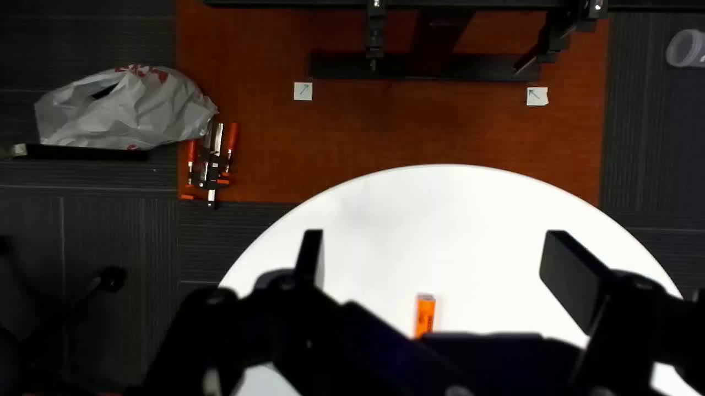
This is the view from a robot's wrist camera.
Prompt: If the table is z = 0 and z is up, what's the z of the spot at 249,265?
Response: about 0.0 cm

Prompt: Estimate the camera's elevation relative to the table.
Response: about 44.6 cm

